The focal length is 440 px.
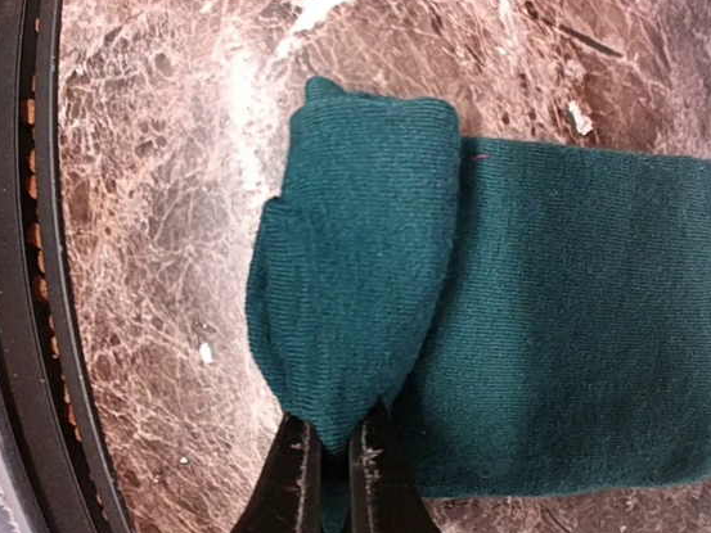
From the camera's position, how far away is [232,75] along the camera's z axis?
97 mm

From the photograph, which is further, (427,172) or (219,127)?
(219,127)

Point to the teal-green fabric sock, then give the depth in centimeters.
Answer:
(358,287), 7.3 centimeters

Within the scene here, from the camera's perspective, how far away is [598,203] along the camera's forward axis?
0.09 metres

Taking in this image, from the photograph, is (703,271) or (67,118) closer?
(703,271)

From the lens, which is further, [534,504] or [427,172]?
[534,504]

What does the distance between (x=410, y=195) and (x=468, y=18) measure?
51 millimetres

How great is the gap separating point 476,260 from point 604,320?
0.108 feet

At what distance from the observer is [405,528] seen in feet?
0.15

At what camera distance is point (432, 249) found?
0.243 feet

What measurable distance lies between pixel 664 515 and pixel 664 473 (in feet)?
0.08

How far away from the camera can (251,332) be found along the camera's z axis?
0.08 m

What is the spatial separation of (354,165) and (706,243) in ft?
0.28

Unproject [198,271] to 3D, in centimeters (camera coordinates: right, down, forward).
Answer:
(-3.8, 0.1, 10.2)

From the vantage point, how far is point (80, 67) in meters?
0.10

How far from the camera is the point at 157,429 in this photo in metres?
0.11

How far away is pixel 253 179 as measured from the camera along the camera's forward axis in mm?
98

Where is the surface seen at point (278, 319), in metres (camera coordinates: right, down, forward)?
(-0.013, 0.009, 0.074)
